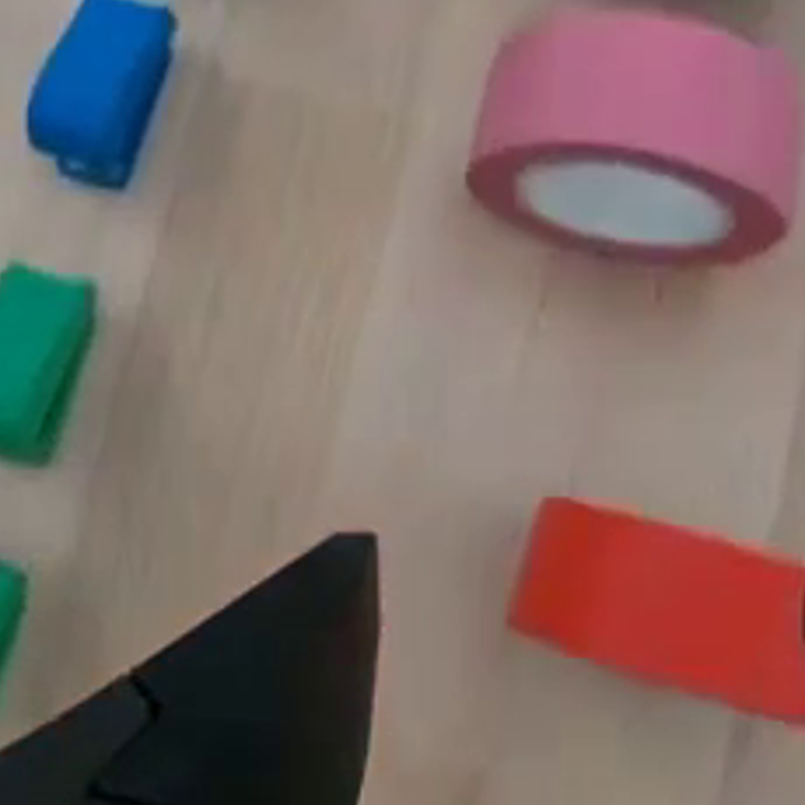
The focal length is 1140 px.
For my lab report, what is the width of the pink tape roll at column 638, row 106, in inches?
2.3 inches
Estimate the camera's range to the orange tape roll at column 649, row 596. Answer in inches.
7.0 inches
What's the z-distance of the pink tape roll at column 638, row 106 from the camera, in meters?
0.185 meters
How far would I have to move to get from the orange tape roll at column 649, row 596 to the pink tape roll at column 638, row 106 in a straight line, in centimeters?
7.9 centimeters
